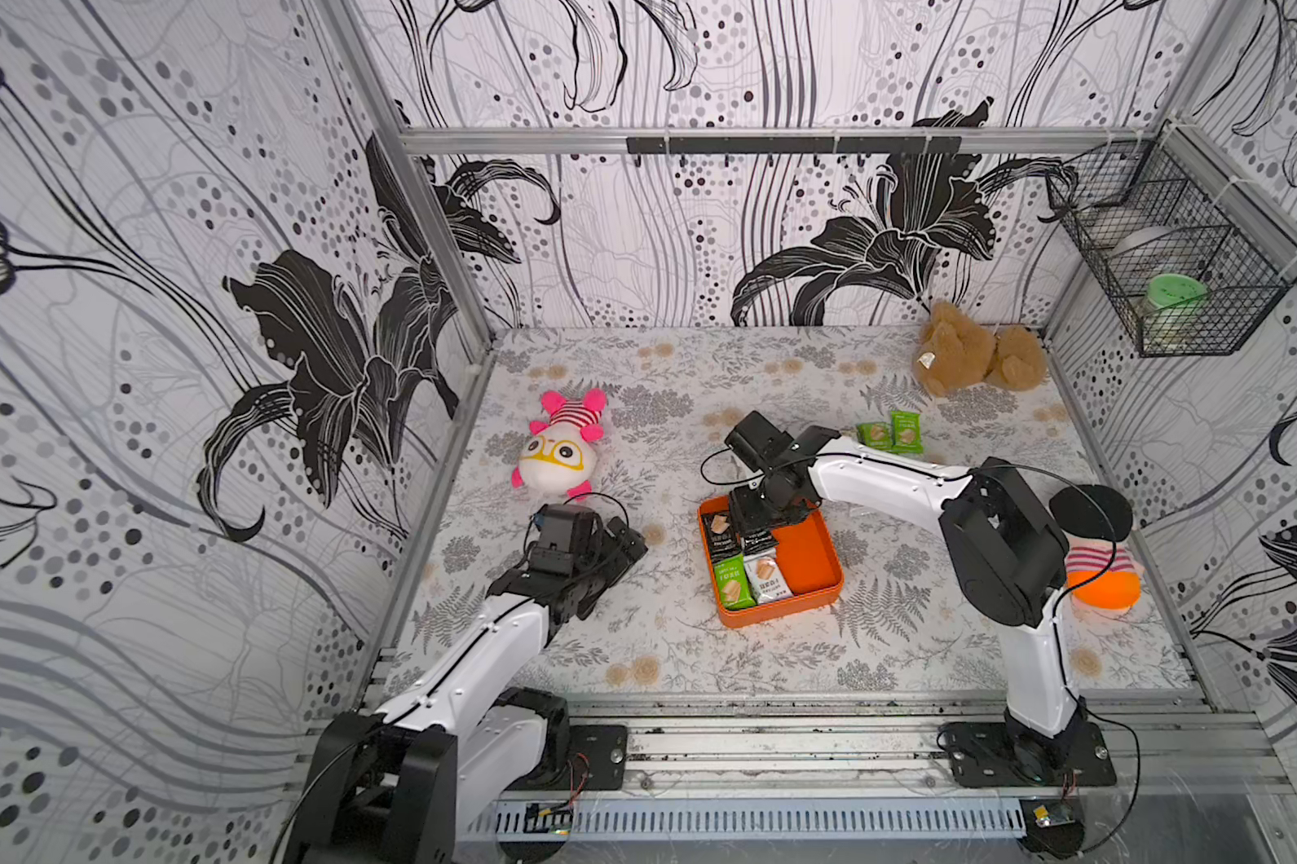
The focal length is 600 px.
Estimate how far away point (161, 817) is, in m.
0.587
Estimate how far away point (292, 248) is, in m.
0.734
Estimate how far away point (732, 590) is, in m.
0.863
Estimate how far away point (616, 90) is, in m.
0.899
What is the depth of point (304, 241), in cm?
75.1
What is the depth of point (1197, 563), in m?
0.882
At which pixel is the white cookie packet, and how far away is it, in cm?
(769, 584), 87.1 cm
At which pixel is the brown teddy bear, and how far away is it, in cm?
(957, 354), 106.9 cm
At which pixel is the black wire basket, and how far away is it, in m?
(1188, 271), 0.831 m
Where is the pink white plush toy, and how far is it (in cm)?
(558, 454), 96.0 cm
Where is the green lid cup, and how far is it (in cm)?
(1171, 306), 73.0 cm
